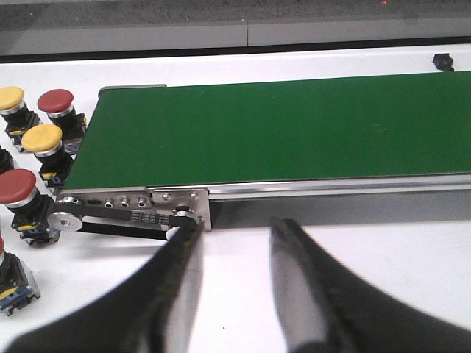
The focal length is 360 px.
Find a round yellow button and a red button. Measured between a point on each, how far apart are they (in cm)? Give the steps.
Round yellow button: pixel (43, 137), depth ≈ 35.9 cm
Red button: pixel (56, 101), depth ≈ 40.0 cm
Difference in the image plane ≈ 4.4 cm
Depth difference = 40.0 - 35.9 = 4.1 cm
Total distance = sqrt(difference in the image plane^2 + depth difference^2) = sqrt(4.4^2 + 4.1^2) = 6.0 cm
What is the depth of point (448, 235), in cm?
35.1
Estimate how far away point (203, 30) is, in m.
0.571
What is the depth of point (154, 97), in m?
0.406
